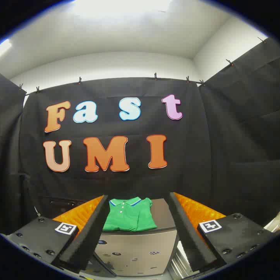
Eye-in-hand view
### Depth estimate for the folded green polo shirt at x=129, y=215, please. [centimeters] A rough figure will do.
39 cm

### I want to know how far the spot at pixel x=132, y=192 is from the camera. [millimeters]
1051 mm

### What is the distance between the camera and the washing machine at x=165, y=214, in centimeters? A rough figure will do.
45 cm

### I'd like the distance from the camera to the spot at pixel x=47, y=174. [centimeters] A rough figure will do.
99 cm

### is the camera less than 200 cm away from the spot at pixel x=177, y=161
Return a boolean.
true

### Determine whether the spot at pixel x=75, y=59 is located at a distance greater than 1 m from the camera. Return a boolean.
true

